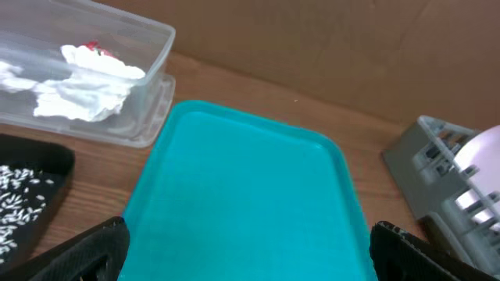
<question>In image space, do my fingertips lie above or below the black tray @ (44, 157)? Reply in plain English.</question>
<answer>The fingertips appear below the black tray @ (44, 157) in the camera image.</answer>
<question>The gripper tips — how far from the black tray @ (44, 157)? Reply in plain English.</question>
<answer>Straight-line range from the fingertips to the black tray: 27.7 cm.</answer>
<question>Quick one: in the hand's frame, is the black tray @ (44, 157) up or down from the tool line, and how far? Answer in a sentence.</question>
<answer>The up/down offset of the black tray @ (44, 157) from the tool axis, in the gripper's own frame, is 6.0 cm down.</answer>
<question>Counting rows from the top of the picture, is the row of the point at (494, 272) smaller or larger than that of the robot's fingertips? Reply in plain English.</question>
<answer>The row number is larger for the point at (494, 272).</answer>
